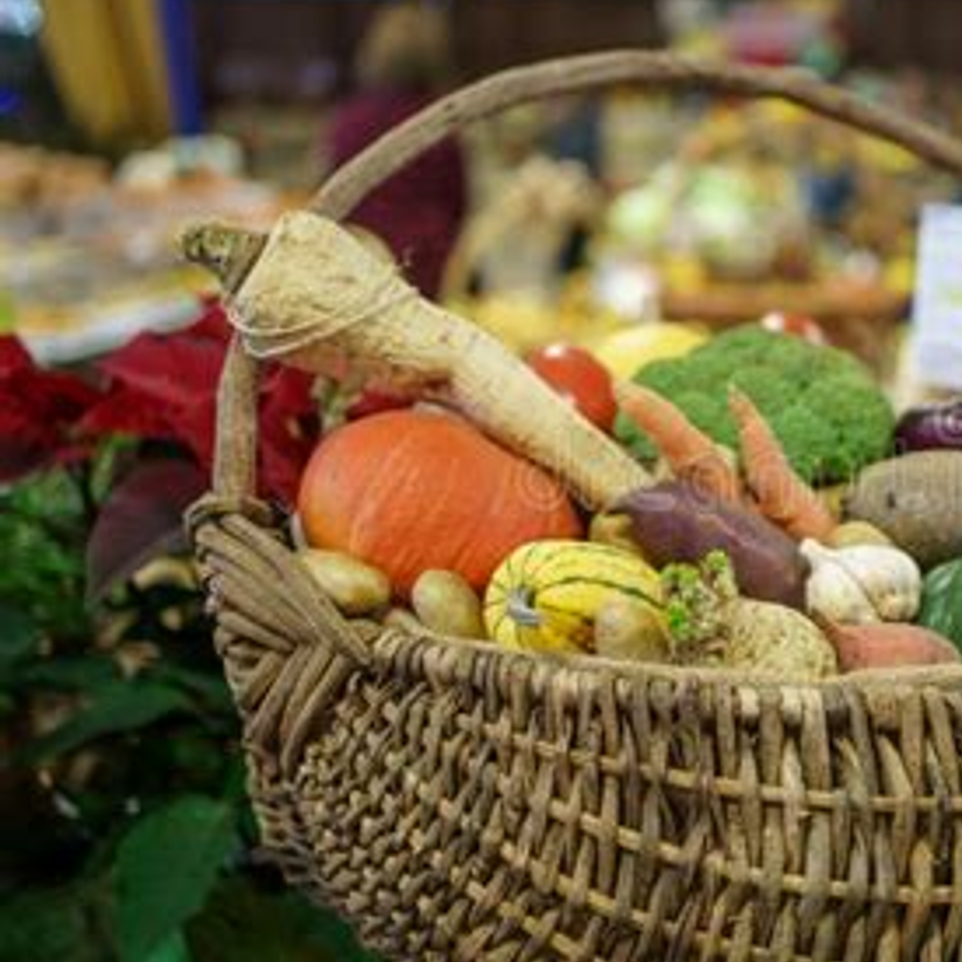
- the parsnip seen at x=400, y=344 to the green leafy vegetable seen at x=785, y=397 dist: 0.7 feet
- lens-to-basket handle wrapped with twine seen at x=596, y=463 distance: 4.4 feet
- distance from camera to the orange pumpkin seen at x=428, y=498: 4.3 feet
